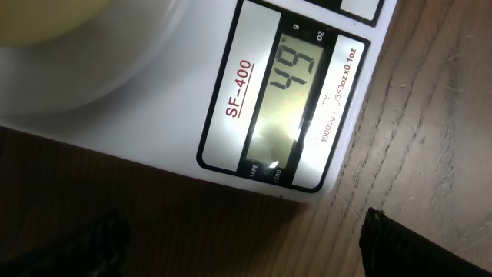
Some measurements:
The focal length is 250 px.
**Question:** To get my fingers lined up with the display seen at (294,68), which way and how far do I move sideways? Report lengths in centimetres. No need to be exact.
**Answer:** 2 centimetres to the right, more or less.

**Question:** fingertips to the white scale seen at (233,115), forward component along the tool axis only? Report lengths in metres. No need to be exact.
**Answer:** Approximately 0.02 metres.

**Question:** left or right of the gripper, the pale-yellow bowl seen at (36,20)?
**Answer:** Left, I think.

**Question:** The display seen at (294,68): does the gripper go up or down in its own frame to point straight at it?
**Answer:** In gripper coordinates, the vertical direction toward the display seen at (294,68) is up.

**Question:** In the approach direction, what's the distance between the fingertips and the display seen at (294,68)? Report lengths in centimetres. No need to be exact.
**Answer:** Something like 3 centimetres.

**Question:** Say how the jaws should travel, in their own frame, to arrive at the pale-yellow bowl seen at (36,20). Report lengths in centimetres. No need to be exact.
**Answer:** The gripper should go 6 centimetres to the left, 7 centimetres up and 1 centimetre forward.

